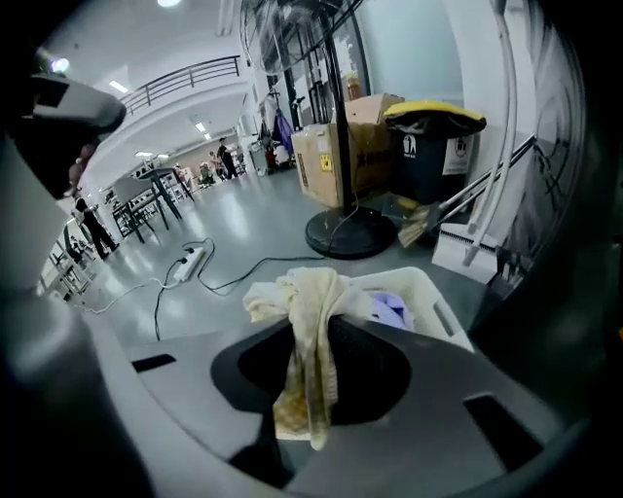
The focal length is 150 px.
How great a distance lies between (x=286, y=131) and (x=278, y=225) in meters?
2.287

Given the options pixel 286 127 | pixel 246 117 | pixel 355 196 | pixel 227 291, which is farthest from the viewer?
pixel 246 117

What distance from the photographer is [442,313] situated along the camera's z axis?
8.24 inches

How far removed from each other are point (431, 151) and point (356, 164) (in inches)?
15.64

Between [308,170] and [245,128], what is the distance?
14.301 feet

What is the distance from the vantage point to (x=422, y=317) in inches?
10.11

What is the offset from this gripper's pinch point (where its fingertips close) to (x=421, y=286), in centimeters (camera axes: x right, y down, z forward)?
(23.6, 3.8, 16.4)

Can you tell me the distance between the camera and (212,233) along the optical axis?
0.944m

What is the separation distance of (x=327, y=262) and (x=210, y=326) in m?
0.471

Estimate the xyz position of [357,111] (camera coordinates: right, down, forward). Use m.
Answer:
(0.295, -0.913, 0.783)

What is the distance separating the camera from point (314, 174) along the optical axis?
88.7 centimetres

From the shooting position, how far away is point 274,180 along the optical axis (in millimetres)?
2033

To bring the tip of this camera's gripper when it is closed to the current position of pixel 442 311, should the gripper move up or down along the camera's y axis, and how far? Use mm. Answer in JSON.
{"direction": "down", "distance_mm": 73}

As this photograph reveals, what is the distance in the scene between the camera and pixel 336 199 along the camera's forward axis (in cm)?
82.4

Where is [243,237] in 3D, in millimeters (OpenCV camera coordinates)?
(-414, -39, 813)

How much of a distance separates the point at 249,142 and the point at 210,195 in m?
2.307

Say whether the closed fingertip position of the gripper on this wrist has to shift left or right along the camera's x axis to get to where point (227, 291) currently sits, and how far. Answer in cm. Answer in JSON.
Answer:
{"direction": "left", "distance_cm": 32.8}

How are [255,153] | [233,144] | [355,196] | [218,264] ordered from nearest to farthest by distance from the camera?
[218,264] < [355,196] < [255,153] < [233,144]

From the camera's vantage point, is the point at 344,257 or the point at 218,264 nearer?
the point at 344,257

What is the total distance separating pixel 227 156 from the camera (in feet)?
11.738

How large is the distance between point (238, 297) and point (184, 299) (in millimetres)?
291

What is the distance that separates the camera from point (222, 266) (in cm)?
62.5

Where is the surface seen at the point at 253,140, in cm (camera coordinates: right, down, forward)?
(-170.3, -290.2, 343.7)

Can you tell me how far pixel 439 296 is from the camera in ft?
0.725

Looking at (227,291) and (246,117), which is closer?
(227,291)

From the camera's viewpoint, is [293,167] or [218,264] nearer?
[218,264]

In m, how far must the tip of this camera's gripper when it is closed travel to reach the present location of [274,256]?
0.547
